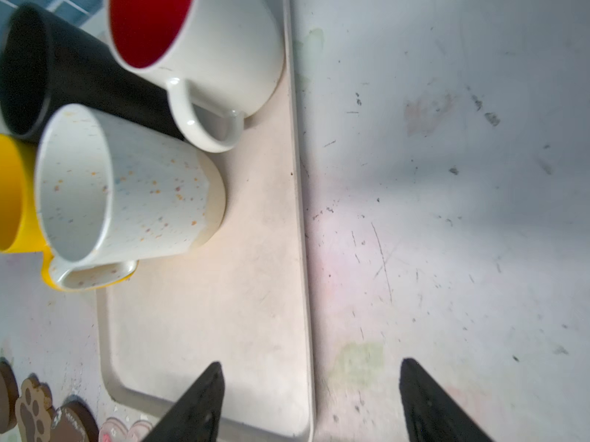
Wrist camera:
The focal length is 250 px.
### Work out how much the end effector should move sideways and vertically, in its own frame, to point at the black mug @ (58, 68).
Aligning the claw with the black mug @ (58, 68) in gripper coordinates takes 15.8 cm left and 10.3 cm up.

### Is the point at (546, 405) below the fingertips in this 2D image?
Yes.

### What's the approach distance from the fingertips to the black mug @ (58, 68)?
Close to 12.6 cm.

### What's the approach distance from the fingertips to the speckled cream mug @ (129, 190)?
Close to 7.2 cm.

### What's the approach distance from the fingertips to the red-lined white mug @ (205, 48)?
Close to 10.3 cm.

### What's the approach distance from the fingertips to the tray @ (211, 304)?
Close to 11.5 cm.

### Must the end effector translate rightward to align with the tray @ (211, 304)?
no

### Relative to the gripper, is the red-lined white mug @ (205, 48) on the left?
yes

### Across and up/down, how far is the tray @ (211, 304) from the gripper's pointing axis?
The alignment correction needed for the tray @ (211, 304) in the tool frame is 8.8 cm left and 7.2 cm down.

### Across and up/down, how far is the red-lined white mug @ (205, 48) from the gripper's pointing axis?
Move the gripper 5.5 cm left and 11.0 cm up.

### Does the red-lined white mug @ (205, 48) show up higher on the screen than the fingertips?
Yes.

